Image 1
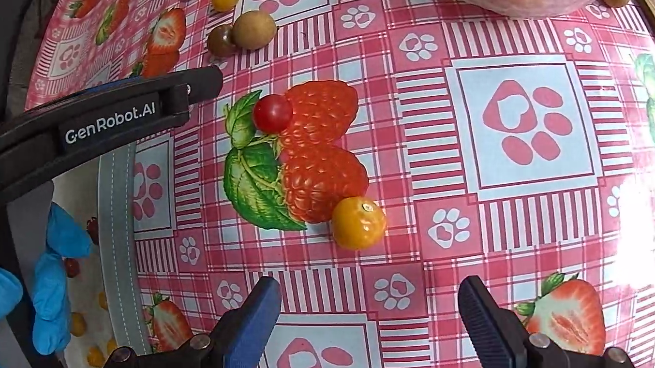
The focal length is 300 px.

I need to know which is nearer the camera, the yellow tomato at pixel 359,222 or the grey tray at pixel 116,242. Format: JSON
{"answer": "yellow tomato"}
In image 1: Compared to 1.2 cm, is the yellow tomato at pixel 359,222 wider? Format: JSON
{"answer": true}
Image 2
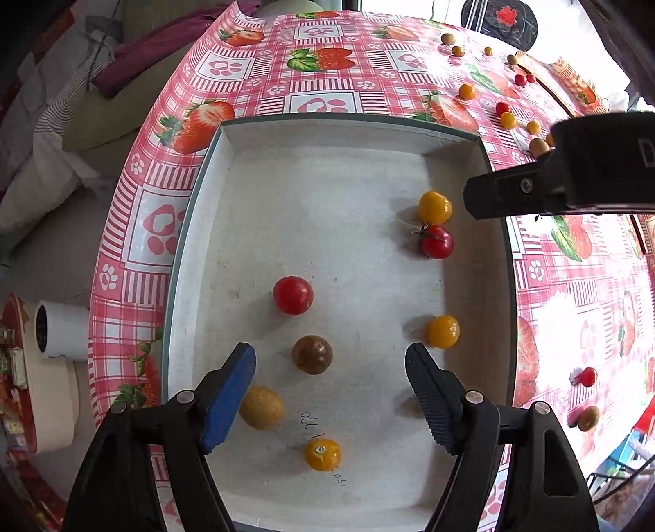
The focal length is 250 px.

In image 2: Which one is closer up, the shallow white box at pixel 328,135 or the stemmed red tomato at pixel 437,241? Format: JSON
{"answer": "stemmed red tomato"}
